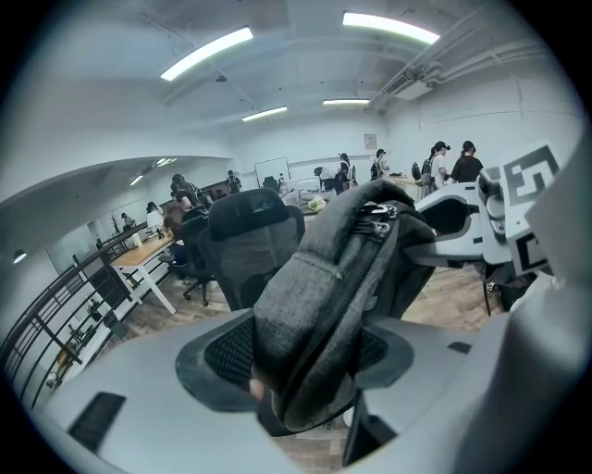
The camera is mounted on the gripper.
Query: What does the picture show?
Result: A fisheye view from a gripper with a dark fabric bag between its fingers, in a bright room with office chairs, tables and people in the background.
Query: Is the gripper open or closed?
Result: Partly open, around a bag
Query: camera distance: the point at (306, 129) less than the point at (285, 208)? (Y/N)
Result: N
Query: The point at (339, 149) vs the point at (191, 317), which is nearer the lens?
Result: the point at (191, 317)
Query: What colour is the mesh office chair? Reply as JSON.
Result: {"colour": "black"}
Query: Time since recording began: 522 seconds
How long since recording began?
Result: 522 seconds
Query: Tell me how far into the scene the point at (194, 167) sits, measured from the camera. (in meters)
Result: approx. 4.70 m
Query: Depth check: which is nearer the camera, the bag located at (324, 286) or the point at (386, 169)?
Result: the bag located at (324, 286)
